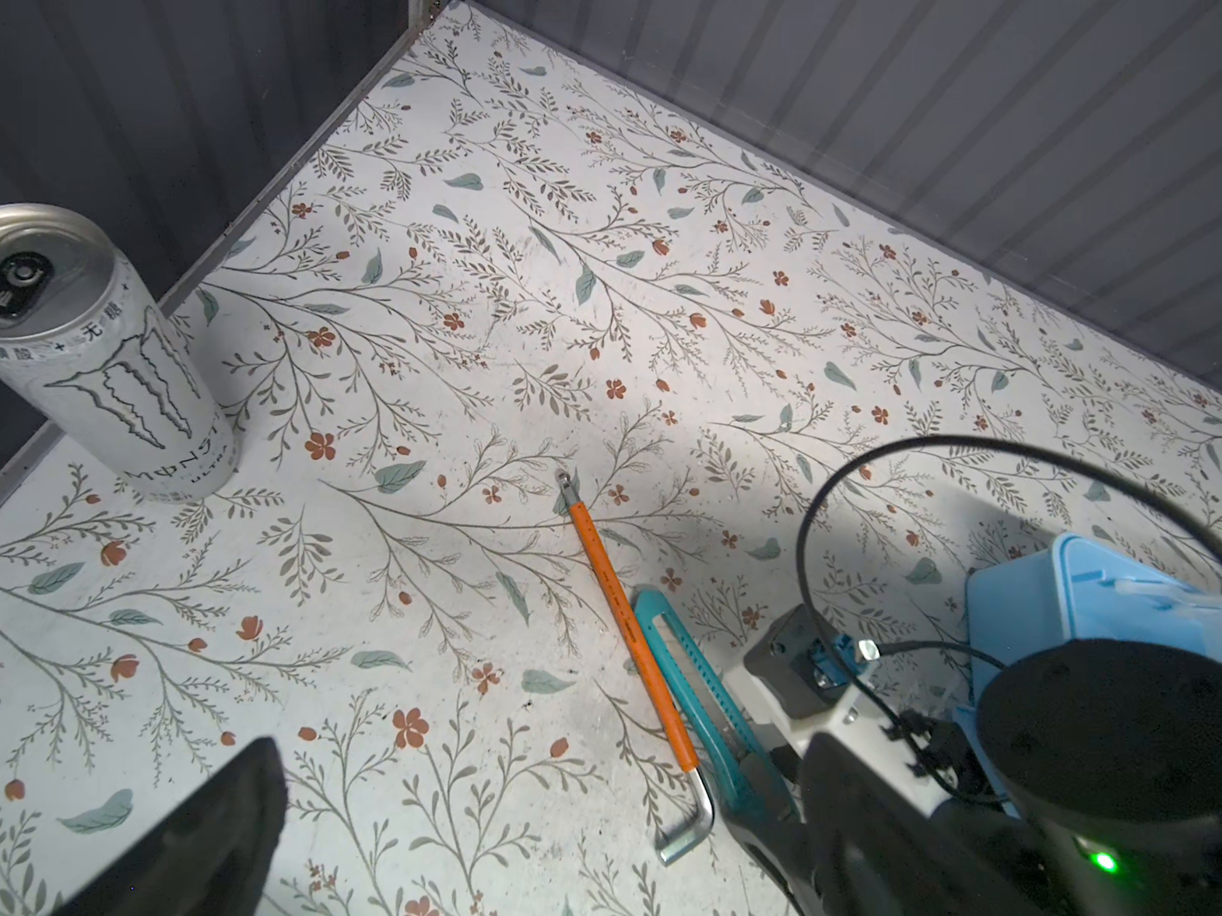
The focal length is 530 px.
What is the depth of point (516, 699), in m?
0.295
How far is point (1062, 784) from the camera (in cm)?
13.2
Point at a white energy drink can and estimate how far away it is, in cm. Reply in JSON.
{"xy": [29, 286], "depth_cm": 17.4}
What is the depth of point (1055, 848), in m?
0.136
